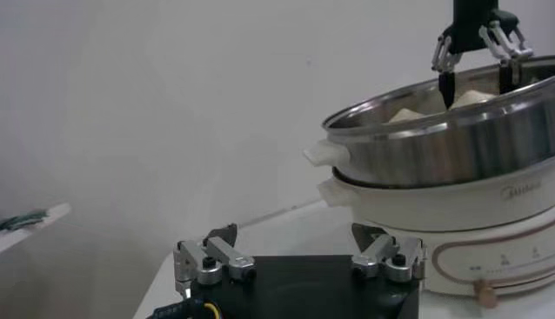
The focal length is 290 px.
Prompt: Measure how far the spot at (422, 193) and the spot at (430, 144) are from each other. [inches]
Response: About 2.1 inches

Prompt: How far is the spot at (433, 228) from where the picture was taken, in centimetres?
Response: About 30.3 centimetres

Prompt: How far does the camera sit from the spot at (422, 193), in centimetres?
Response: About 29.0 centimetres

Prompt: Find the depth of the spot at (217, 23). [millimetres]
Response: About 614 millimetres

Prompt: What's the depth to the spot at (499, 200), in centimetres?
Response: About 27.1 centimetres

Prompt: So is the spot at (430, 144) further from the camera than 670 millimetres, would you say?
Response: No

